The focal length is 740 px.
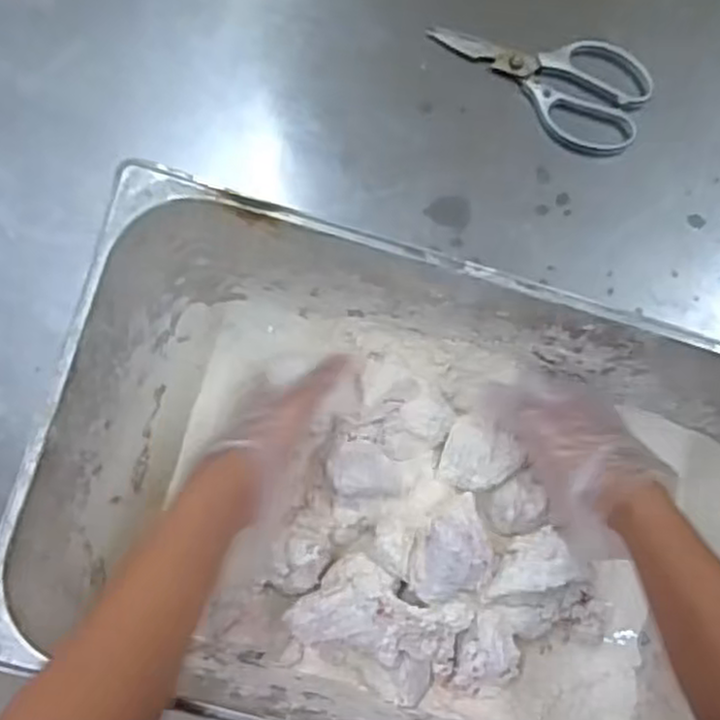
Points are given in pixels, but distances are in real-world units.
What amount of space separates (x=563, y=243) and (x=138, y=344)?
364mm

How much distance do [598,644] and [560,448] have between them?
193 mm

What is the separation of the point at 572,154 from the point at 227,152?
30.3 centimetres

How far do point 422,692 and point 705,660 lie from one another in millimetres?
228

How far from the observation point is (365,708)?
0.485 metres

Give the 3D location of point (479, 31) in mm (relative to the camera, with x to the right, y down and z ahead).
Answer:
(110, -279, 707)

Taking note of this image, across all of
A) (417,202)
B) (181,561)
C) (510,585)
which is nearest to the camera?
(181,561)

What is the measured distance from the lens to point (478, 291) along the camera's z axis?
506mm

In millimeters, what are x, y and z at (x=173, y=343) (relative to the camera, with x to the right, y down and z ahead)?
(-144, -8, 617)

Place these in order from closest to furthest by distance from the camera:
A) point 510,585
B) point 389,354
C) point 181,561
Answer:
point 181,561 → point 510,585 → point 389,354

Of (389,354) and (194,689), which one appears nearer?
(194,689)

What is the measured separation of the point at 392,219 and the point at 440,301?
15.8 centimetres

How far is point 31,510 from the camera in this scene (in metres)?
0.468

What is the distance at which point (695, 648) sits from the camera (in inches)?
15.56

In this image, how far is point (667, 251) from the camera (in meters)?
0.655

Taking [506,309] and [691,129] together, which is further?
[691,129]

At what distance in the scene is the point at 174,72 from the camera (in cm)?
73.1

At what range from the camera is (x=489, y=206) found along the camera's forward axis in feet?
2.200

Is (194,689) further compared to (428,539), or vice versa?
(428,539)

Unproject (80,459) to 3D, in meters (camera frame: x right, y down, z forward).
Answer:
(-0.187, 0.071, 0.520)

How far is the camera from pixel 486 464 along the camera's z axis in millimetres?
555

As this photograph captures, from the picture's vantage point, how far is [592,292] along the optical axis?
0.652 meters

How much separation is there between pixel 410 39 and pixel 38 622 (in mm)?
560
